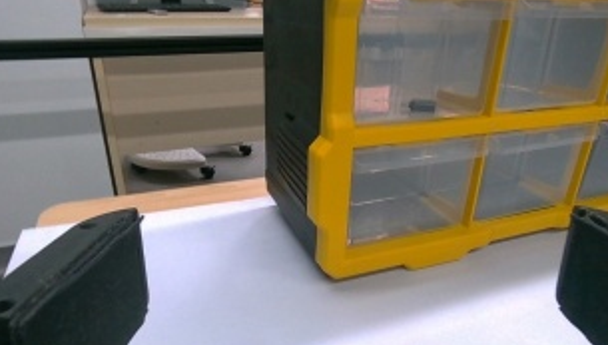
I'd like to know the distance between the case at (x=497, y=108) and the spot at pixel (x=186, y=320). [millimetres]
273 millimeters

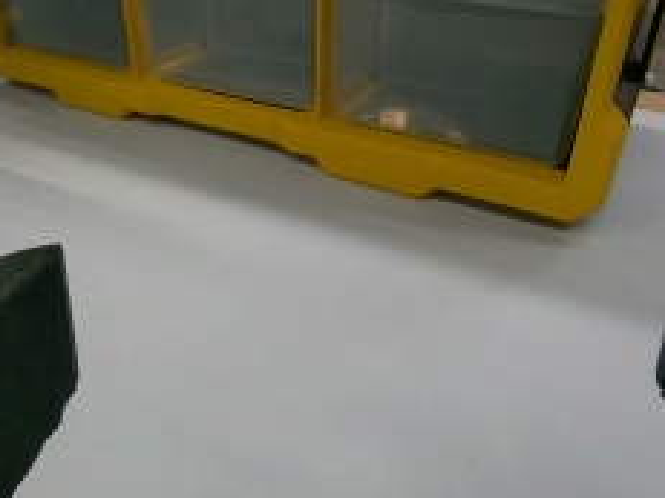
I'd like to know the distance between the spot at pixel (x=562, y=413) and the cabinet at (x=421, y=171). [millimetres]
129 millimeters

